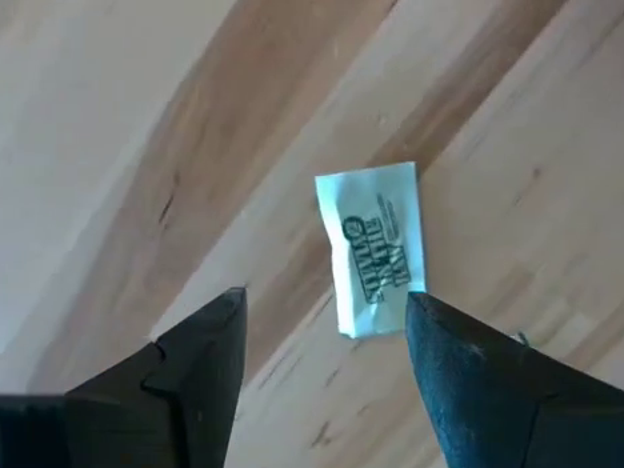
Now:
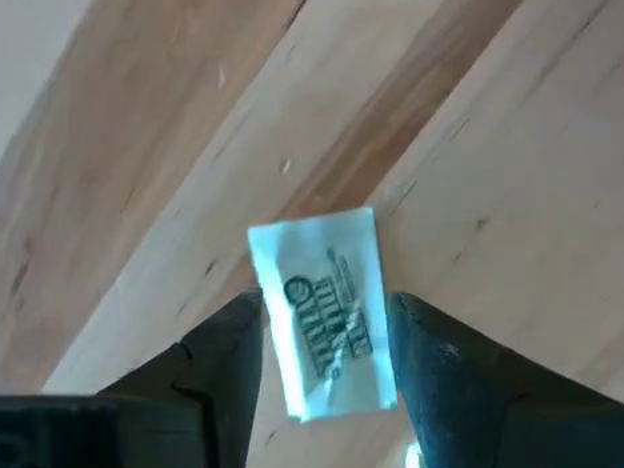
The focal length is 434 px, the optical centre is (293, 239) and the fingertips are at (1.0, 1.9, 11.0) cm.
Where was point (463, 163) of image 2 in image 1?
[522, 122]
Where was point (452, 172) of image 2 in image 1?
[513, 130]
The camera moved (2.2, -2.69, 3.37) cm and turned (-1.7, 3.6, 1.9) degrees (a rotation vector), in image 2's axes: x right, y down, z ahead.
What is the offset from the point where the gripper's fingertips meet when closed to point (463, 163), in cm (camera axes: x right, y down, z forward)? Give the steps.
Same point in image 1: (522, 122)
Lens distortion: small
Corrected for the turn = (522, 122) rotated by (1.7, -3.6, -1.9) degrees = (486, 105)
Parallax in y = 105 - 163 = -58 px
Pixels from centre = 105 - 239 = -134 px
Depth = (focal length * move down - pixels from centre * move ahead) / parallax = (434 * (-2.69) - (-134) * 3.37) / (-58) = (-1167.46 - (-451.58)) / (-58) = -715.88 / (-58) = 12.3 cm
Right of the camera = (x - centre x) * depth / focal length = (463 - 293) * 12.3 / 434 = 4.8 cm
Down from the camera = (y - centre y) * depth / focal length = (163 - 239) * 12.3 / 434 = -2.2 cm
From the fingertips = (right, down, depth) - fingertips = (4.8, -2.2, 12.3) - (1.0, 1.9, 11.0) = (3.8, -4.1, 1.3) cm
Would closing now pinch that exact spot? no
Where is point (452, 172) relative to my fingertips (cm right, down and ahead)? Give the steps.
Same point in image 1: (513, 130)
Lens distortion: small
Corrected for the turn = (513, 130) rotated by (1.7, -3.6, -1.9) degrees = (478, 113)
Parallax in y = 113 - 172 = -59 px
Pixels from centre = 113 - 239 = -126 px
Depth = (focal length * move down - pixels from centre * move ahead) / parallax = (434 * (-2.69) - (-126) * 3.37) / (-59) = (-1167.46 - (-424.62)) / (-59) = -742.84 / (-59) = 12.6 cm
Right of the camera = (x - centre x) * depth / focal length = (452 - 293) * 12.6 / 434 = 4.6 cm
Down from the camera = (y - centre y) * depth / focal length = (172 - 239) * 12.6 / 434 = -1.9 cm
From the fingertips = (right, down, depth) - fingertips = (4.6, -1.9, 12.6) - (1.0, 1.9, 11.0) = (3.6, -3.8, 1.6) cm
Would closing now pinch that exact spot? no
